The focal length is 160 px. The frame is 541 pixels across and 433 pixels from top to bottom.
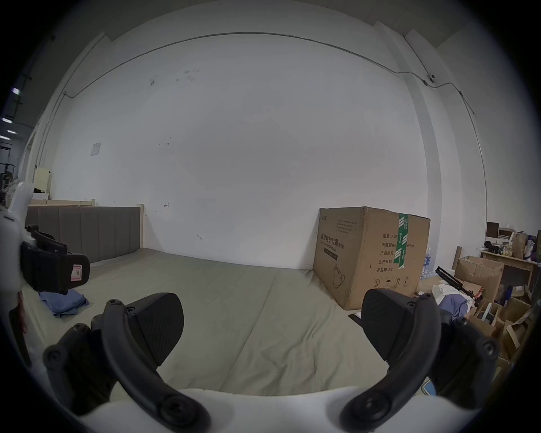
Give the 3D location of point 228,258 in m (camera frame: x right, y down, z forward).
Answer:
(-0.325, 0.326, 1.199)

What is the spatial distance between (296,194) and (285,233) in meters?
0.31

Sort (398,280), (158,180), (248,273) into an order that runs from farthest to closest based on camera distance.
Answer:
1. (158,180)
2. (248,273)
3. (398,280)

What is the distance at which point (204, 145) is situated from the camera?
116.3 centimetres

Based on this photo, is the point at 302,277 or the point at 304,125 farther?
the point at 304,125

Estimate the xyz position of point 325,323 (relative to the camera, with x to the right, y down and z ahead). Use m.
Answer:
(0.221, 0.428, 0.526)

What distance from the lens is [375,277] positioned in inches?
24.53

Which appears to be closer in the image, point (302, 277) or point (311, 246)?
point (302, 277)

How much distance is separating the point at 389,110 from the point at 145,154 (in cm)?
256.5

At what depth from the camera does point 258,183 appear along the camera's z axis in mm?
1195

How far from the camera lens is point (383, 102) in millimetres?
1190

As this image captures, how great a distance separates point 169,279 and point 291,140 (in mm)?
1284

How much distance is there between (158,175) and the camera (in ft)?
3.76

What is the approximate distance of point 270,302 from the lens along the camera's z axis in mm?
674

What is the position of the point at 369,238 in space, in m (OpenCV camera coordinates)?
(0.435, 0.093, 0.616)

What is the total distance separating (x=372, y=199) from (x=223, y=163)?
4.256 feet

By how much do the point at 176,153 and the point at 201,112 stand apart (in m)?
0.43

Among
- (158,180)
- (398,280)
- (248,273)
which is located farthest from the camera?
(158,180)

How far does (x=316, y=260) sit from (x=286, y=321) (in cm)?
70.0

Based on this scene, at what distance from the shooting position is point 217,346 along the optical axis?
0.36m

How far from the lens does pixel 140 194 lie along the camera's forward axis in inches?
44.64

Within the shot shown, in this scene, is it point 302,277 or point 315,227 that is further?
point 315,227

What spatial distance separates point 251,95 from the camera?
1.16 metres
